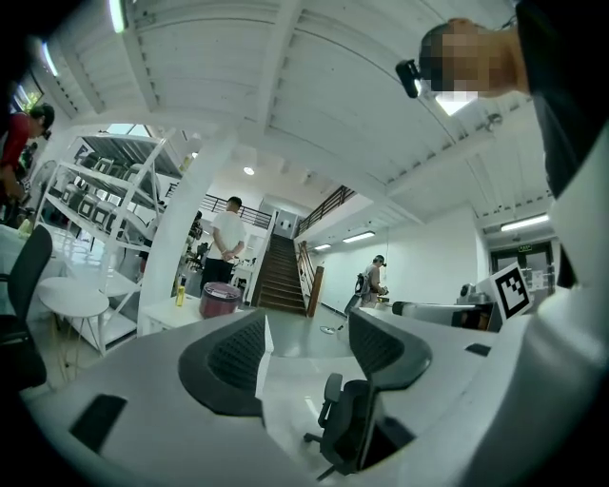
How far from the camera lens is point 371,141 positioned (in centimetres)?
146.6

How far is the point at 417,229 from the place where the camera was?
2.598m

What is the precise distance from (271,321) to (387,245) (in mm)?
3108

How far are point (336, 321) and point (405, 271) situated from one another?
2.024 meters

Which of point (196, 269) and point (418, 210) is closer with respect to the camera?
point (418, 210)

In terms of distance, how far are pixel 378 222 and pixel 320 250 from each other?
338.1 centimetres

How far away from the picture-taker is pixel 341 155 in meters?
1.813

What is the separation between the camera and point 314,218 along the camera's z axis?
579.2 cm

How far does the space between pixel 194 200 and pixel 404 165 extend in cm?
259.7

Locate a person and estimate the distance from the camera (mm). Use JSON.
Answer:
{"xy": [228, 242], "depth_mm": 1743}

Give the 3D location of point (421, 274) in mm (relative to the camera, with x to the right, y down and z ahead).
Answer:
(2140, 626, 2262)

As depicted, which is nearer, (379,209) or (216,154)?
(216,154)

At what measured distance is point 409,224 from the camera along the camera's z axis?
9.252ft

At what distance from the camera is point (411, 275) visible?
2453 millimetres

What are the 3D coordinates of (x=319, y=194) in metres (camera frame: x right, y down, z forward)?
(0.708, -2.887, 8.536)

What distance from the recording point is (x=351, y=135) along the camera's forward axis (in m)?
1.469

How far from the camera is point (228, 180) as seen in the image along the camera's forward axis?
23.178 ft

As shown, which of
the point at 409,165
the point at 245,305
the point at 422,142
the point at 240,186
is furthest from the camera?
the point at 240,186
